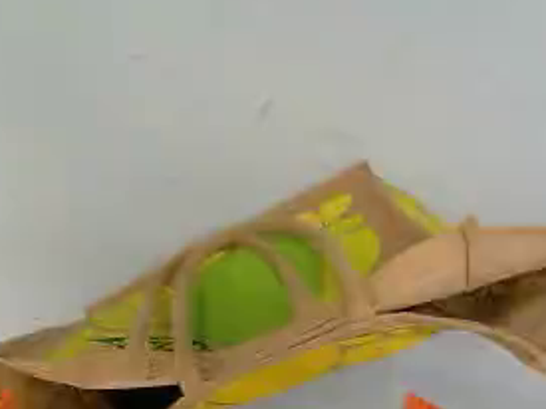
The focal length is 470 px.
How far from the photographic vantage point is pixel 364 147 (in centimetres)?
62.8

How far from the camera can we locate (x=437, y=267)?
350mm

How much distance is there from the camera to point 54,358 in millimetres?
335

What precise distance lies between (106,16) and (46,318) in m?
0.393

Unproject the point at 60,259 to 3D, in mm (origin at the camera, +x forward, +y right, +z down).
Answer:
(621, -291, 73)

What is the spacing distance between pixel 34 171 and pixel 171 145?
18.5 centimetres

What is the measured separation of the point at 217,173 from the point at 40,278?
0.283 meters

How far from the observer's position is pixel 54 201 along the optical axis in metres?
0.618

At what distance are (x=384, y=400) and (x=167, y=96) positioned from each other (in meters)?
0.485

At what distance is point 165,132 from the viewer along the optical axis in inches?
24.51

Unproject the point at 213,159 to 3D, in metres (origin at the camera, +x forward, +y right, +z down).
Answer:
(0.627, -0.078, -0.054)

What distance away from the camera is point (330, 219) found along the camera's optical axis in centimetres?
57.9

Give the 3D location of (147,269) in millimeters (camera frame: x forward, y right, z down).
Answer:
(628, -170, 87)

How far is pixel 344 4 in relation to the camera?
60.1 cm

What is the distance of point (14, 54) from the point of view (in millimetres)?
602

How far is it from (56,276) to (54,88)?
0.243m

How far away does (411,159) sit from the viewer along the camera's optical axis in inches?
24.36

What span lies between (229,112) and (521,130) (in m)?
0.334
